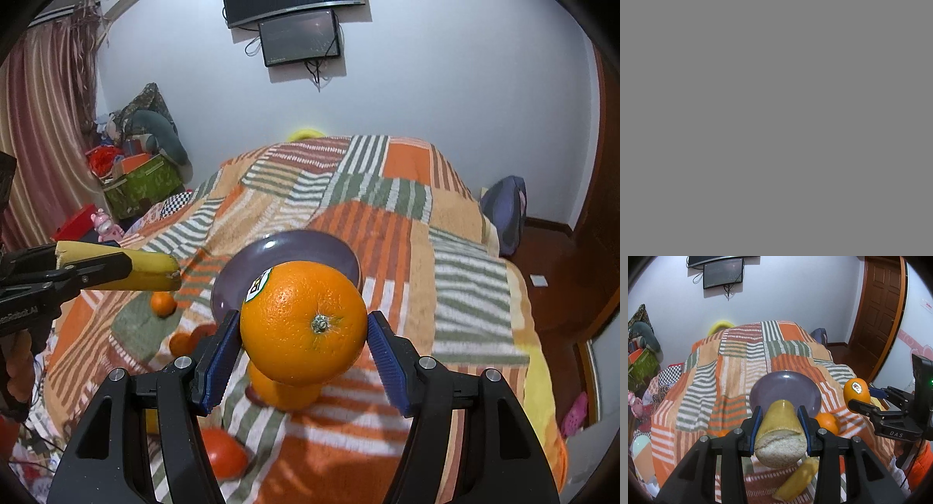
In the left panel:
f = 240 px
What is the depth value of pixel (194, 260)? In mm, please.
Approximately 369 millimetres.
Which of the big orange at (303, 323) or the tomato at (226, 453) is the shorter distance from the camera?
It's the big orange.
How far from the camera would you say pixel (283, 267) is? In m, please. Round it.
Around 0.11 metres.
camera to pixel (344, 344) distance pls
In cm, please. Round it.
Somewhere near 10 centimetres.
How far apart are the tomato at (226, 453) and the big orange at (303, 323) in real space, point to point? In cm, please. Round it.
Around 14 centimetres, point to point.
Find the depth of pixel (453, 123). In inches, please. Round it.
Estimated at 37 inches.
